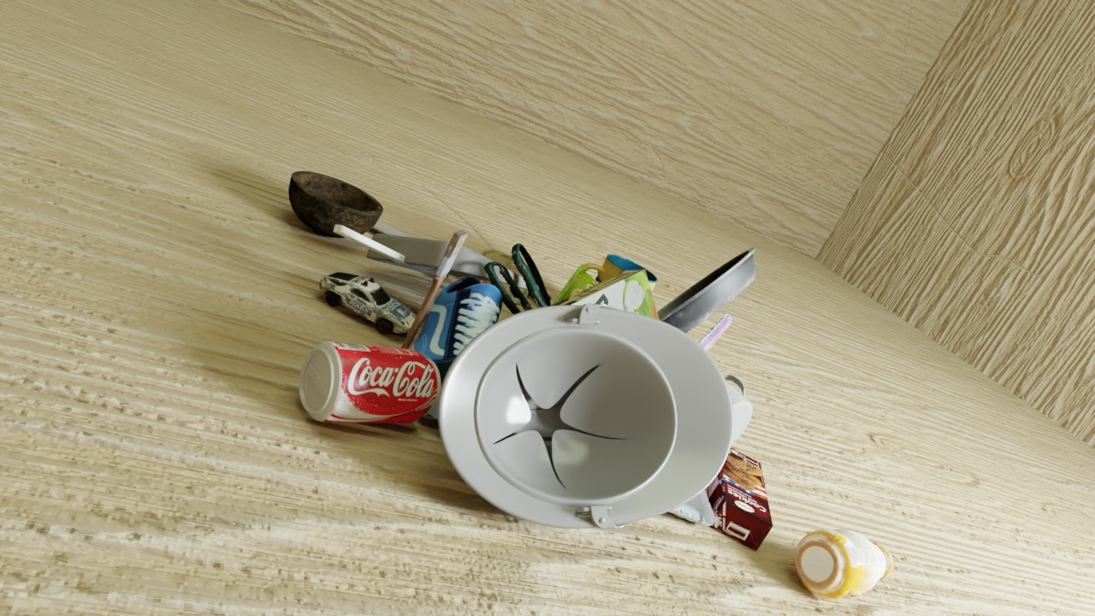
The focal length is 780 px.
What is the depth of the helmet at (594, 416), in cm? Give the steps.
Edge pixels: (438, 416), (751, 416)
True size ~ 27.5 cm
Size in the image = 751 - 438 = 313 px
Distance = focal length * true size / size in the image = 780 * 27.5 / 313 = 68.5 cm
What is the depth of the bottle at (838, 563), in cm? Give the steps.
Edge pixels: (795, 563), (893, 563)
True size ~ 9.5 cm
Size in the image = 893 - 795 = 98 px
Distance = focal length * true size / size in the image = 780 * 9.5 / 98 = 75.6 cm
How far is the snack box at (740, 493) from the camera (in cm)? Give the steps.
Edge pixels: (739, 452), (739, 543)
True size ~ 9.5 cm
Size in the image = 543 - 452 = 91 px
Distance = focal length * true size / size in the image = 780 * 9.5 / 91 = 81.4 cm
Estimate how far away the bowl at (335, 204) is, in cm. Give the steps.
Edge pixels: (288, 185), (376, 223)
True size ~ 12.4 cm
Size in the image = sqrt((376 - 288)**2 + (223 - 185)**2) = 96 px
Distance = focal length * true size / size in the image = 780 * 12.4 / 96 = 100.8 cm
